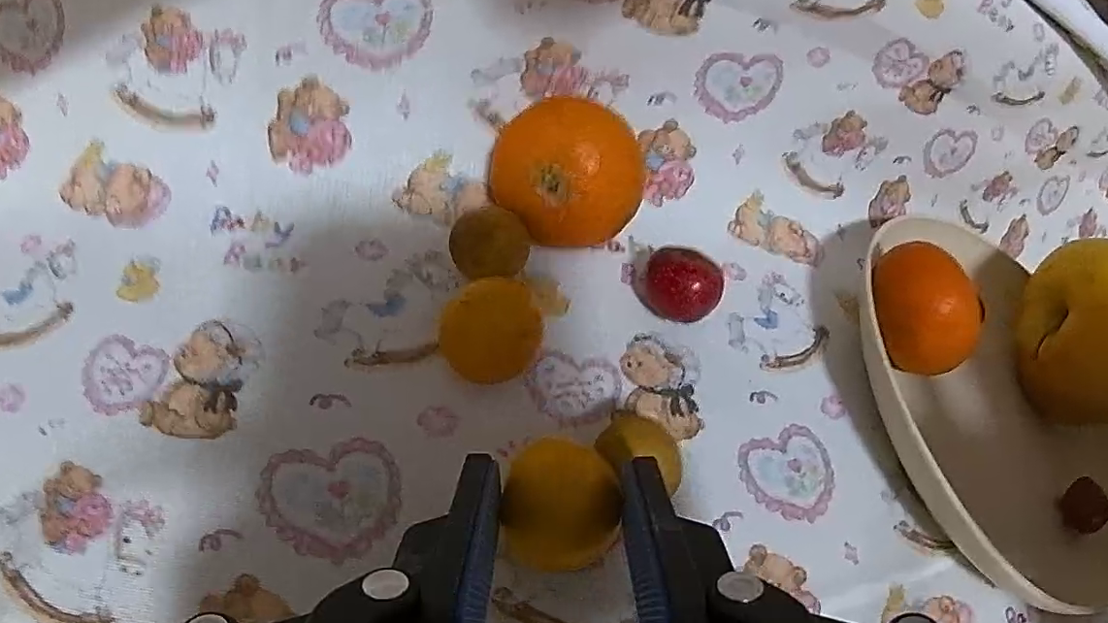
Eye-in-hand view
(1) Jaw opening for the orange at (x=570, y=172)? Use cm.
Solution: 4.9 centimeters
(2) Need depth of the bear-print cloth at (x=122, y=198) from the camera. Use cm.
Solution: 16.7 centimeters
